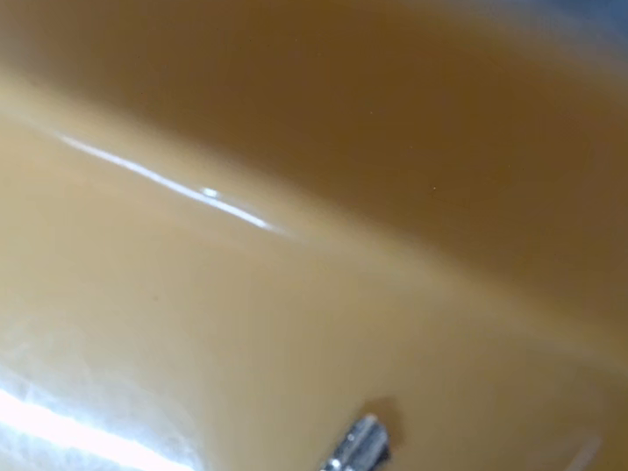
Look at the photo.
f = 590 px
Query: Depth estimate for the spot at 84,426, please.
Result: 3.4 inches.
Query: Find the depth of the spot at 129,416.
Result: 3.4 inches.
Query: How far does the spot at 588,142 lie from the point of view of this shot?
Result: 3.1 inches.
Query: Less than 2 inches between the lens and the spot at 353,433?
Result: Nope.
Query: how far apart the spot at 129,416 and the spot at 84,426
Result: 0.3 inches.
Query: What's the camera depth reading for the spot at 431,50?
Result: 3.1 inches.
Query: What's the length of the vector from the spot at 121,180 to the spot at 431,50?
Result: 1.7 inches.
